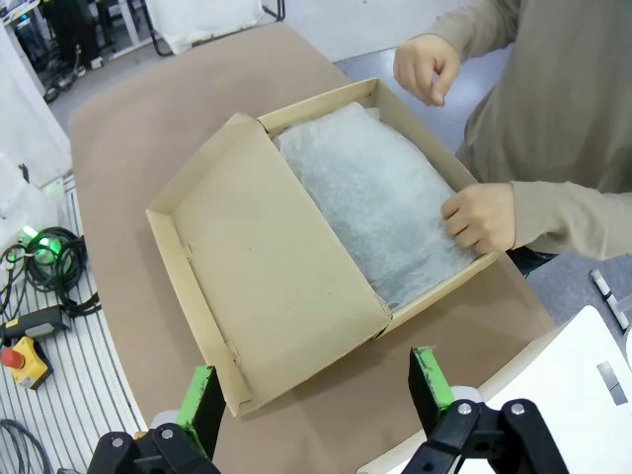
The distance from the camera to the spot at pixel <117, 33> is 2460 millimeters.
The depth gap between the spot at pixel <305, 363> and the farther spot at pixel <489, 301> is 98 millimeters.
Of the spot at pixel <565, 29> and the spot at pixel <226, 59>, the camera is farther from the spot at pixel <226, 59>.
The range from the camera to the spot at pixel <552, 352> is 320 millimeters.
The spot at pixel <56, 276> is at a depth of 607 millimeters.
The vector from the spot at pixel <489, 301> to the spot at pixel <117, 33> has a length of 3458 millimeters.
